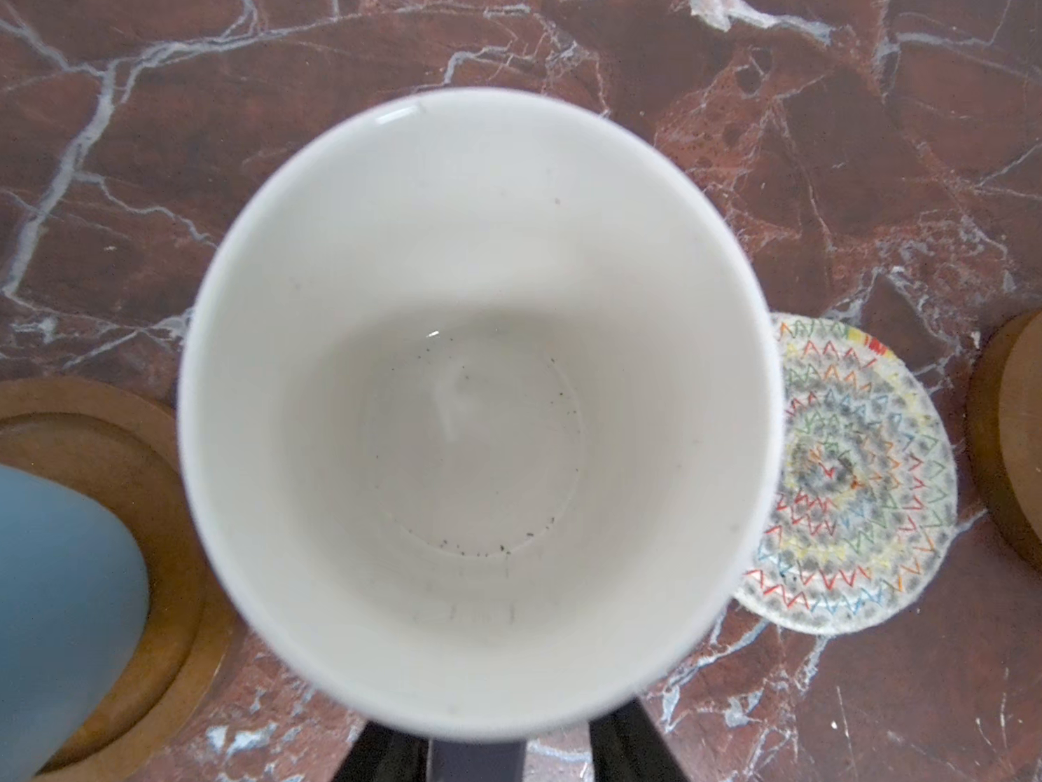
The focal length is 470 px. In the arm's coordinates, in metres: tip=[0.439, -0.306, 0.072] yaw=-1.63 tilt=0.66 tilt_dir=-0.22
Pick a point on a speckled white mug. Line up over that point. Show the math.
Speckled white mug: pixel (482, 386)
Spot straight below the gripper: (483, 619)
Gap right in the picture ≈ -0.001 m
Gap up in the picture ≈ 0.069 m
Picture right, in the arm's axes = (cos(yaw), sin(yaw)) = (cos(-1.63), sin(-1.63)) = (-0.059, -0.998)
Picture up, in the arm's axes = (-sin(yaw), cos(yaw)) = (0.998, -0.059)
Move = gap right × picture right + gap up × picture up = -0.001 × (-0.059, -0.998) + 0.069 × (0.998, -0.059) = (0.069, -0.003) m
Target = tip + move = (0.439, -0.306) + (0.069, -0.003) = (0.508, -0.309) m
Distance to move = √(0.069² + (-0.003)²) = 0.069 m
Lined up already (within 0.02 m)? 0.069 ≥ 0.02, so no
